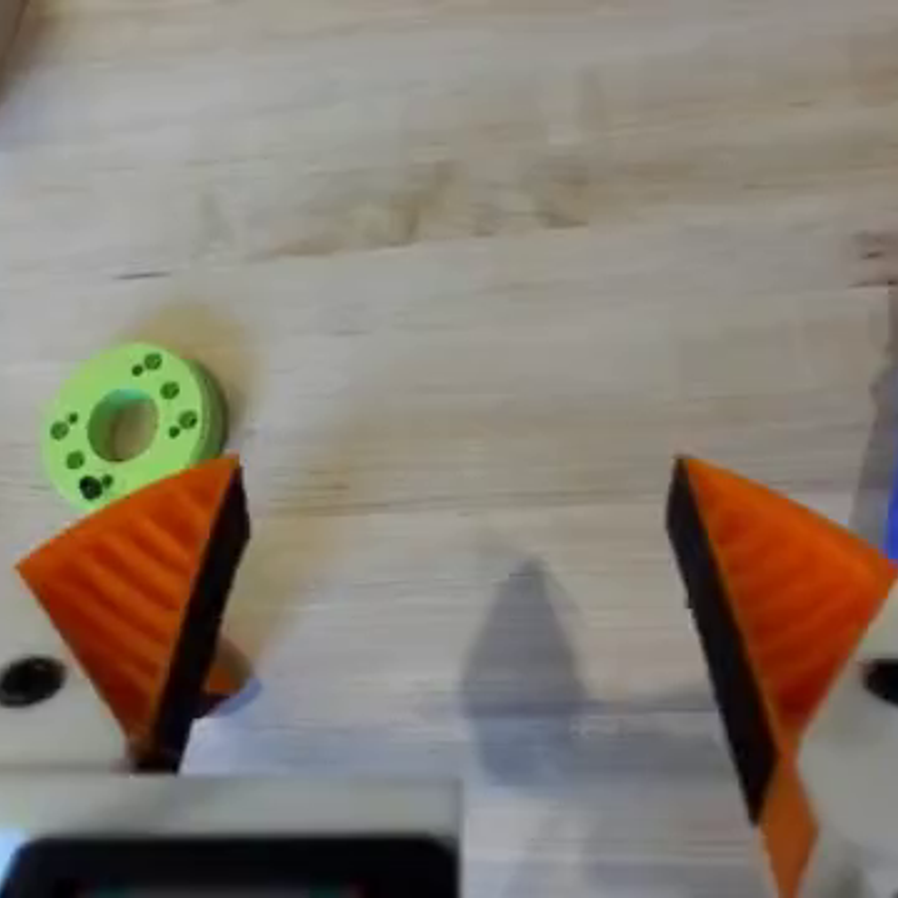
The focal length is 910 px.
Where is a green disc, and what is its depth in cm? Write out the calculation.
Position in the image: (138, 385)
Opposite edges: (42, 456), (211, 380)
Span in the image = √((211 − 42)² + (456 − 380)²) = 185 px
Actual span ≈ 9.2 cm
Depth = focal length × actual span ÷ span in the image = 910 × 9.2 ÷ 185 = 45.3 cm
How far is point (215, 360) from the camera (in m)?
0.463
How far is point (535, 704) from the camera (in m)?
0.385
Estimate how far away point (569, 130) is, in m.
0.456
